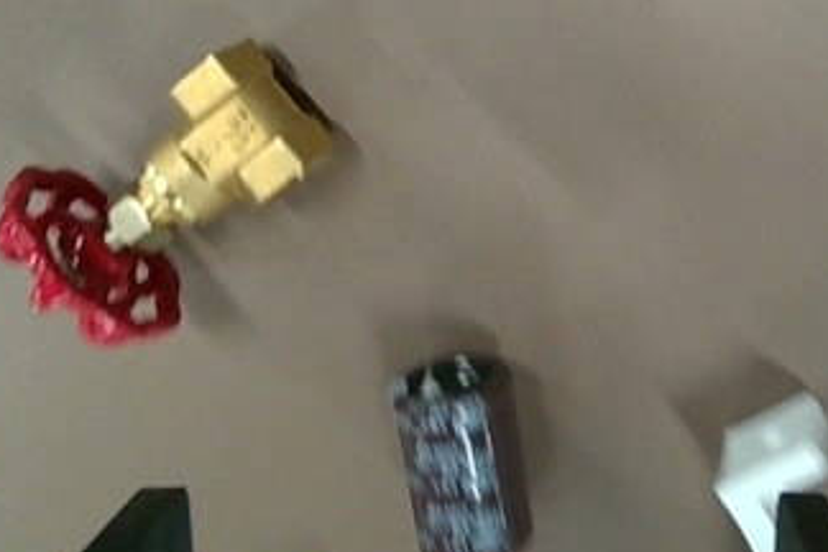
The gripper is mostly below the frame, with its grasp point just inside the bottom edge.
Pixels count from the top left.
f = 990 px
The red handwheel seen at (93, 264) — how far ahead of the fingertips along the approach axis, in centimeters? Round it. Reply in plain English. -> Ignoring sideways offset, the red handwheel seen at (93, 264) is ahead of the fingertips along the tool axis by 7 cm.
Horizontally speaking, is the red handwheel seen at (93, 264) right of the tool tip? (yes/no) -> No
How far should the fingers shift up or down, in the wrist frame, to be in line with the red handwheel seen at (93, 264), in centimeters? Round it. Reply in plain English. -> To bring the jaws onto the red handwheel seen at (93, 264) vertically in the wrist view, the gripper should travel 3 cm up.
